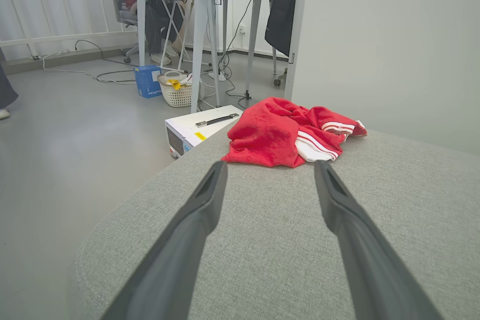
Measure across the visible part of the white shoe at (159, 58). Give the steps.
Real span ≈ 18.3 cm
Edges: (150, 56), (171, 61)
Apparent span = √((171 - 150)² + (61 - 56)²) = 22 px
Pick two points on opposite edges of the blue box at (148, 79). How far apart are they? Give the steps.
Real span ≈ 19.0 cm
Edges: (146, 65), (151, 97)
Apparent span = √((151 - 146)² + (97 - 65)²) = 32 px
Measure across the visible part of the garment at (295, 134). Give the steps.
Real span ≈ 17.4 cm
Edges: (232, 127), (344, 140)
Apparent span = √((344 - 232)² + (140 - 127)²) = 113 px
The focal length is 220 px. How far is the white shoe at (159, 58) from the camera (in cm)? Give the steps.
Distance = focal length × real span / apparent span = 220 × 18.3 / 22 = 183.0 cm
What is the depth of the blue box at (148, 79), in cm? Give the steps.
Distance = focal length × real span / apparent span = 220 × 19.0 / 32 = 130.6 cm
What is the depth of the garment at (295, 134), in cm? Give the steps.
Distance = focal length × real span / apparent span = 220 × 17.4 / 113 = 33.9 cm
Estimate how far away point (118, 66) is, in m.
2.03
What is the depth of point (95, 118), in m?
1.23
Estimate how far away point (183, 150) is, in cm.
75.2
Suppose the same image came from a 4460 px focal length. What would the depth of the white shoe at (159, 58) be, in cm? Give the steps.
Distance = focal length × real span / apparent span = 4460 × 18.3 / 22 = 3709.9 cm
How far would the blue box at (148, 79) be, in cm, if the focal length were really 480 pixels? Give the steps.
Distance = focal length × real span / apparent span = 480 × 19.0 / 32 = 285.0 cm
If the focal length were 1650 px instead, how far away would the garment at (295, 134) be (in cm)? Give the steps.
Distance = focal length × real span / apparent span = 1650 × 17.4 / 113 = 254.1 cm
